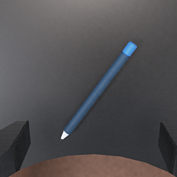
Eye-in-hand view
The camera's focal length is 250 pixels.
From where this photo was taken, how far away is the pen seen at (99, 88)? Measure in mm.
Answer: 218
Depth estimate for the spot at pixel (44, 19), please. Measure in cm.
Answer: 20.8
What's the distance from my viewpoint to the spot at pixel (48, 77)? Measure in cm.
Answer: 22.4
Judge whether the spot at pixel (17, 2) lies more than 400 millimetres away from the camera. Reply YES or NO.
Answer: NO
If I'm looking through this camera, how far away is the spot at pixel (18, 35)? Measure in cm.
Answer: 21.3
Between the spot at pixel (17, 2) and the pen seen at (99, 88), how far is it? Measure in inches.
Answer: 3.8
